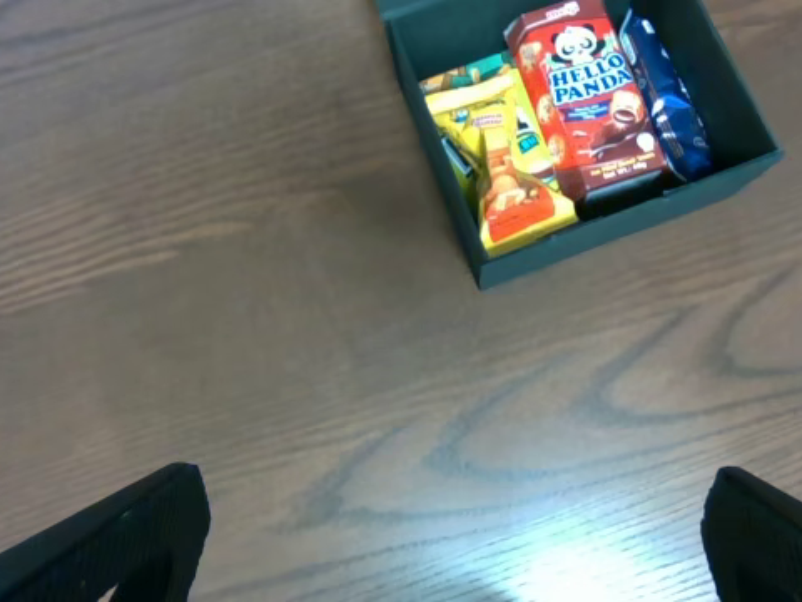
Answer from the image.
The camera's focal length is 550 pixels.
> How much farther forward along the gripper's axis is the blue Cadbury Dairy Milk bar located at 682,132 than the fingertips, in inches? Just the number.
12.7
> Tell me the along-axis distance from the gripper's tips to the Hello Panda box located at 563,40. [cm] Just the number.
35.4
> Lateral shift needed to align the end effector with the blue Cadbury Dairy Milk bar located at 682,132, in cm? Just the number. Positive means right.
16.2
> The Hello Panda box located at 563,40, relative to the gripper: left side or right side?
right
